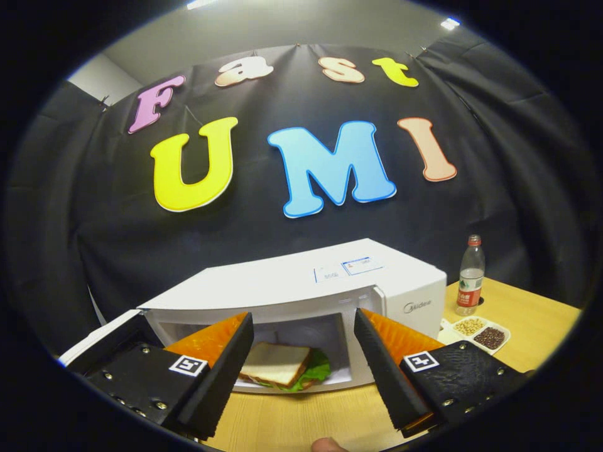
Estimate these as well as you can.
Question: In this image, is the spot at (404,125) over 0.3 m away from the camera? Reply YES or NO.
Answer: YES

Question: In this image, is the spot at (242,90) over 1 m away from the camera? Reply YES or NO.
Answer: NO

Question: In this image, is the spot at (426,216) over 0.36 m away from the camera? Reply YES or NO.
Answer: YES

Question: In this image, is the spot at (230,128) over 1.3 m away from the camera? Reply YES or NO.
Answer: NO

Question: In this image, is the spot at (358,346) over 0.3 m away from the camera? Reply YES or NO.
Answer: NO

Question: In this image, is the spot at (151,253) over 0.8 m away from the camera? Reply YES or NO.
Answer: NO

